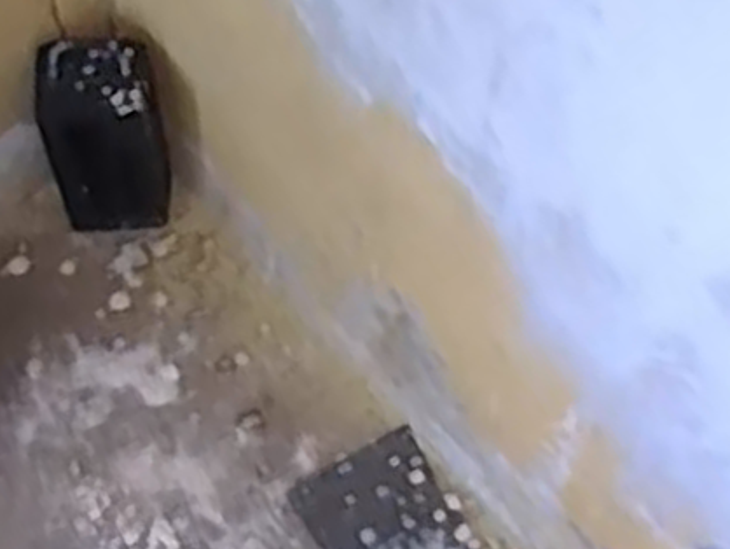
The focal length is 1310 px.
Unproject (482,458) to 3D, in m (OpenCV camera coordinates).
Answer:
(0.134, 0.209, 1.480)

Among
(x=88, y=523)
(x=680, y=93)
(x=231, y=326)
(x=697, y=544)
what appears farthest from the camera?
(x=231, y=326)

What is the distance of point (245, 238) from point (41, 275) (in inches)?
10.64

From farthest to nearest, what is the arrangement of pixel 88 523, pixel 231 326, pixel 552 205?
pixel 231 326 > pixel 88 523 > pixel 552 205

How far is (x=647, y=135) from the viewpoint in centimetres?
88.4

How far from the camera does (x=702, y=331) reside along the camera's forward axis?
38.05 inches

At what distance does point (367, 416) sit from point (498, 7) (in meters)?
0.823

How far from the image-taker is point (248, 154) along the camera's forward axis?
1.599m

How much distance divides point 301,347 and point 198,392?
0.141 m

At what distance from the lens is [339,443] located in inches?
66.25

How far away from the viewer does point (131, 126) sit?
1.530 m

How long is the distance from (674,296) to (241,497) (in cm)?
74.4

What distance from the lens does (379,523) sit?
5.040 feet

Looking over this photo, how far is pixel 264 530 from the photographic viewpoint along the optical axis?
1541mm

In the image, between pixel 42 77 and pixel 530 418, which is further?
pixel 42 77

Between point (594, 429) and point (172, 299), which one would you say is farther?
point (172, 299)

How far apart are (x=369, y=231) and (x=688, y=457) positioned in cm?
46.5

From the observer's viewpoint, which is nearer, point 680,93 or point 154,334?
point 680,93

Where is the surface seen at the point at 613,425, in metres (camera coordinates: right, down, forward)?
(0.219, 0.133, 1.146)

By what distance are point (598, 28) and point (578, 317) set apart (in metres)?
0.312

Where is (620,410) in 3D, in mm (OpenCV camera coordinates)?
(221, 117, 1123)

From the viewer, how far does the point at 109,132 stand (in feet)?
5.079

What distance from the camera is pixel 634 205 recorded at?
3.071 feet
